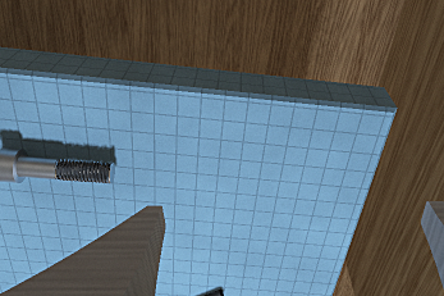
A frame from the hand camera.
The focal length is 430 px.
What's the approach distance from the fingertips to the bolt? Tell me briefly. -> Roughly 9.4cm.
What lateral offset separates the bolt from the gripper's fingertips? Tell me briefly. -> From here, 11.9cm left.
